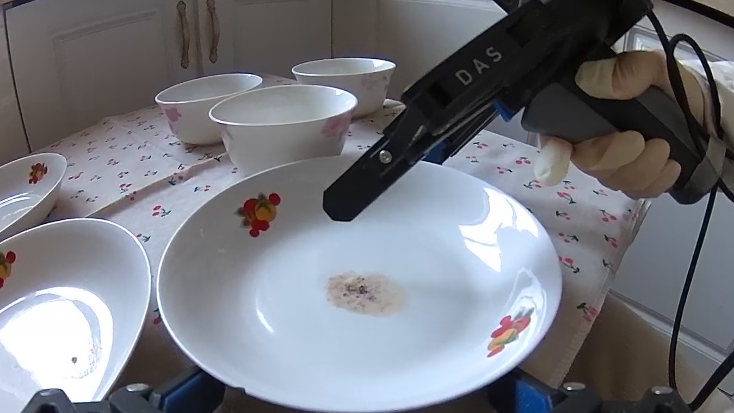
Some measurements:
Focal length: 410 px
the brown stain overall length:
4 cm
deeper of the brown stain and the cherry-print tablecloth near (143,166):
the cherry-print tablecloth
